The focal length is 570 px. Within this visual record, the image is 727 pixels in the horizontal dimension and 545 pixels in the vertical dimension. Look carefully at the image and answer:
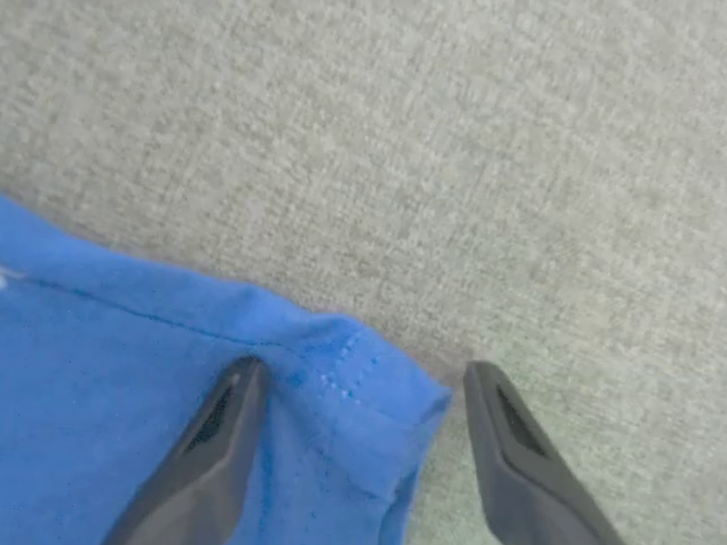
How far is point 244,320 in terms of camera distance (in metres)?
0.087

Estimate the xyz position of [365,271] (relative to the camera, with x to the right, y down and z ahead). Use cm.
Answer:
(0.0, 0.0, 9.8)

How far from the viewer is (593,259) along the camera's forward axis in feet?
0.376

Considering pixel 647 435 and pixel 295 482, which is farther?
pixel 647 435

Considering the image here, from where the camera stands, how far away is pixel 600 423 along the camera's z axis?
0.115 m

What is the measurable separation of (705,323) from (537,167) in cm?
5.5

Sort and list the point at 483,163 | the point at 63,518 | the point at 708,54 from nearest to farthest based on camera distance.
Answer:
the point at 63,518, the point at 483,163, the point at 708,54

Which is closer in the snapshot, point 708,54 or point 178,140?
point 178,140

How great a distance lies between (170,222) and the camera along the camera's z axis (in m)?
0.087

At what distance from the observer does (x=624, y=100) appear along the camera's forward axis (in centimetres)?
11.8

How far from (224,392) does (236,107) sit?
0.045 m

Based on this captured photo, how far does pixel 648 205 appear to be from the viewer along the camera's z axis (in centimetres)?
12.0

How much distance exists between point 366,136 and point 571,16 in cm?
5.2

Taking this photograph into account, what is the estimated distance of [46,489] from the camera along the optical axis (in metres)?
0.080

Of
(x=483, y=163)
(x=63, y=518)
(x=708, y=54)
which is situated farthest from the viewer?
(x=708, y=54)

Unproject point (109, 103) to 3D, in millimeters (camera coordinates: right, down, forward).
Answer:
(-38, -25, 85)

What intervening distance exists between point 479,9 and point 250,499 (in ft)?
0.314

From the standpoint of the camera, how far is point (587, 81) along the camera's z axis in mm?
115

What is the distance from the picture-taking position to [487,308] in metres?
0.106

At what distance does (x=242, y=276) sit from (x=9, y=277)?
1.27 inches

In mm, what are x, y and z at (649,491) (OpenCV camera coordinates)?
(62, 47, 119)

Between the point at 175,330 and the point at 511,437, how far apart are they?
0.053m
